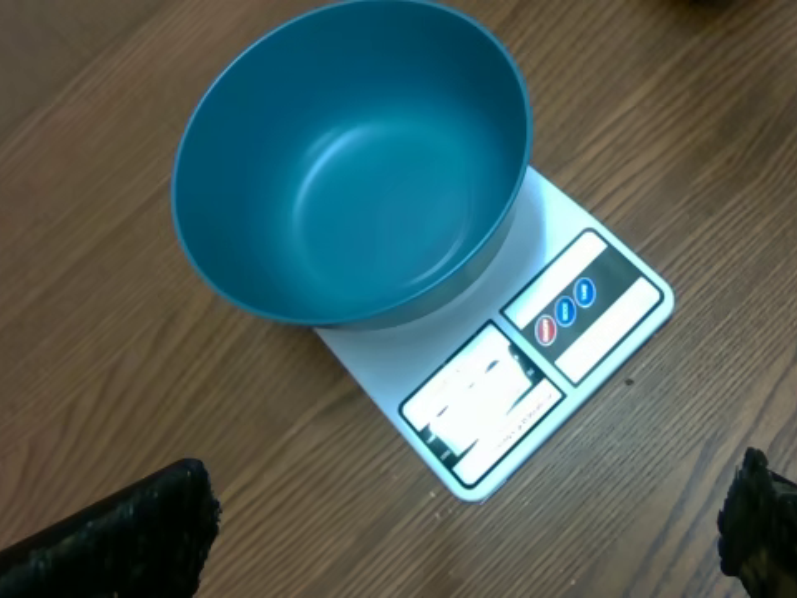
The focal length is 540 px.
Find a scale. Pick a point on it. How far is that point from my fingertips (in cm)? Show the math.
Where the fingertips would meet: pixel (473, 491), depth ≈ 9.5 cm
Scale: pixel (479, 374), depth ≈ 27.7 cm
Ahead = object depth − fingertip depth = 27.7 − 9.5 = 18.2 cm
Right of the fingertips ≈ 0.1 cm
Down from the fingertips ≈ 0.4 cm
Total distance = √(ahead² + right² + down²) = √(18.2² + 0.1² + 0.4²) = 18.2 cm
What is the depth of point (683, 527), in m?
0.26
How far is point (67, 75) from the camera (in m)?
0.44
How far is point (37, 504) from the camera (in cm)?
31.9
